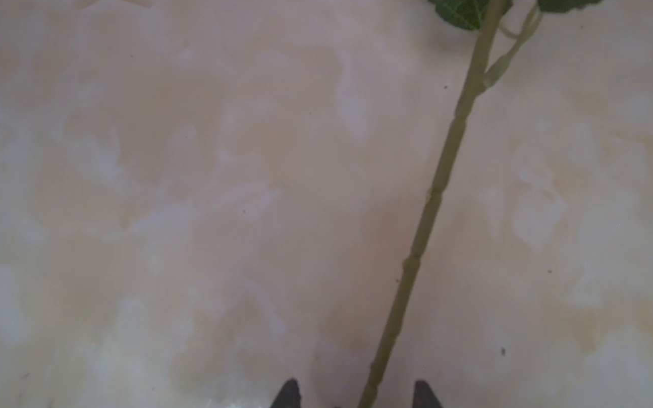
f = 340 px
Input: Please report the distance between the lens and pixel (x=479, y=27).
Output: That's 9.9 centimetres.
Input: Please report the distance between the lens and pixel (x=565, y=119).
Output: That's 9.9 centimetres.
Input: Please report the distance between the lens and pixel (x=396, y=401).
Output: That's 10.3 centimetres.
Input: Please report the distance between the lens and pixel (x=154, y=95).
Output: That's 12.1 centimetres.
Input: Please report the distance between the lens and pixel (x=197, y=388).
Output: That's 11.3 centimetres.
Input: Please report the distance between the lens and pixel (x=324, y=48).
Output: That's 11.3 centimetres.
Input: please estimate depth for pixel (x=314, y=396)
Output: Approximately 10.7 centimetres.
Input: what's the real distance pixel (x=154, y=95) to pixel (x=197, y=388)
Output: approx 9.2 centimetres
